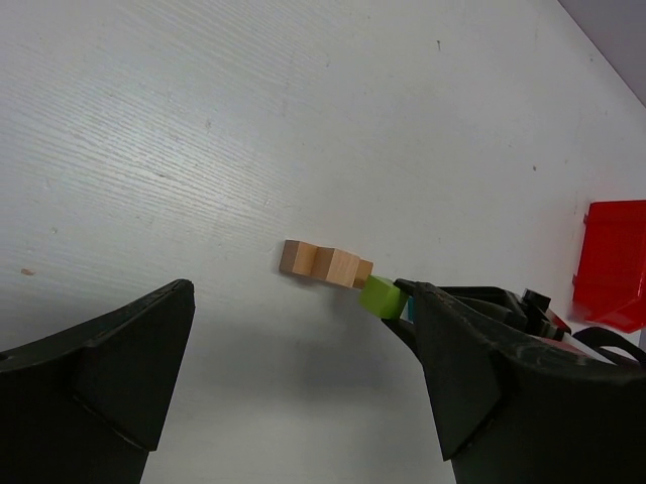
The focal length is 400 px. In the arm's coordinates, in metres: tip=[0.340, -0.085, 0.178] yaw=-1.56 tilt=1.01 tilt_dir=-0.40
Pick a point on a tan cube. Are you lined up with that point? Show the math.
Tan cube: pixel (335, 266)
Going straight down, the gripper lands at: (189, 269)
Offset right in the image ≈ 0.093 m
Offset up in the image ≈ 0.002 m
Image right, in the arm's axes = (cos(yaw), sin(yaw)) = (cos(-1.56), sin(-1.56)) = (0.011, -1.000)
Image up, in the arm's axes = (-sin(yaw), cos(yaw)) = (1.000, 0.011)
Move = offset right × image right + offset up × image up = 0.093 × (0.011, -1.000) + 0.002 × (1.000, 0.011) = (0.003, -0.093) m
Target = tip + move = (0.340, -0.085) + (0.003, -0.093) = (0.343, -0.178) m
Distance to move = √(0.003² + (-0.093)²) = 0.093 m
Lined up (within 0.02 m)? 0.093 ≥ 0.02, so no
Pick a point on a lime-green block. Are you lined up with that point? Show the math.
Lime-green block: pixel (385, 299)
Going straight down, the gripper lands at: (189, 269)
Offset right in the image ≈ 0.123 m
Offset up in the image ≈ -0.022 m
Image right, in the arm's axes = (cos(yaw), sin(yaw)) = (cos(-1.56), sin(-1.56)) = (0.011, -1.000)
Image up, in the arm's axes = (-sin(yaw), cos(yaw)) = (1.000, 0.011)
Move = offset right × image right + offset up × image up = 0.123 × (0.011, -1.000) + (-0.022) × (1.000, 0.011) = (-0.021, -0.123) m
Target = tip + move = (0.340, -0.085) + (-0.021, -0.123) = (0.319, -0.208) m
Distance to move = √((-0.021)² + (-0.123)²) = 0.125 m
Lined up (within 0.02 m)? 0.125 ≥ 0.02, so no
